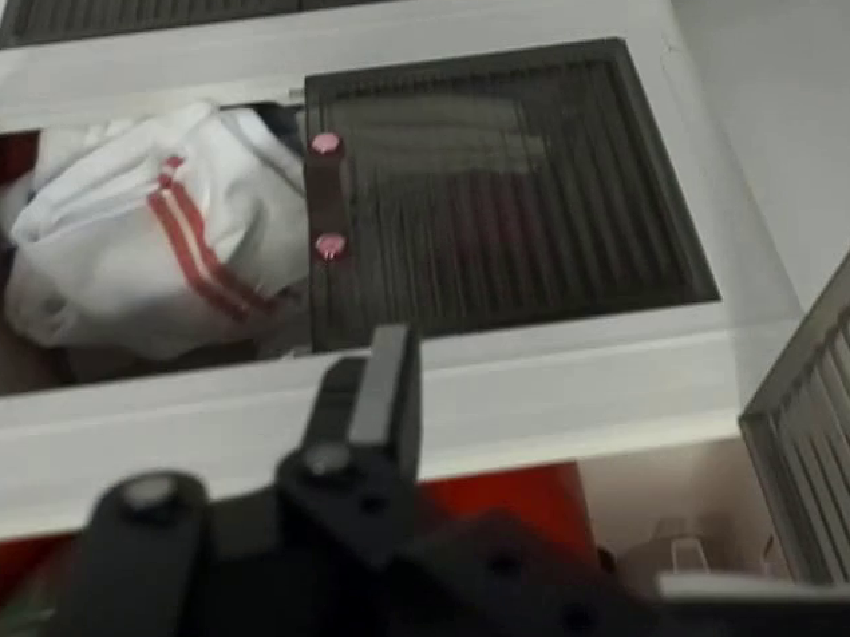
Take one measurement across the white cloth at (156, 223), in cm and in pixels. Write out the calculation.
Real size: about 15.8 cm
Edge pixels: (156, 117), (156, 359)
Apparent size = 359 - 117 = 242 px
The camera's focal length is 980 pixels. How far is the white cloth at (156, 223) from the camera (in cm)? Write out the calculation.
Depth = focal length * real size / apparent size = 980 * 15.8 / 242 = 64.0 cm
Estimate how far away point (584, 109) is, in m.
0.584
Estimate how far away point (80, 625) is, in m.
0.090
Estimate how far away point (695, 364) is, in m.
0.480
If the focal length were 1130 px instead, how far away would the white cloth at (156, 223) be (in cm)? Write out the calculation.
Depth = focal length * real size / apparent size = 1130 * 15.8 / 242 = 73.8 cm
